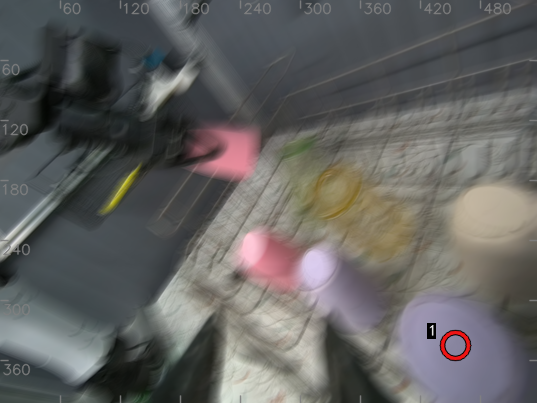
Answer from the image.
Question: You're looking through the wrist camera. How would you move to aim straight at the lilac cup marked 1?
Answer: right 4.3 inches and down 1.8 inches

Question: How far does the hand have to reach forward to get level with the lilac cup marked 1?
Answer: about 0.7 inches

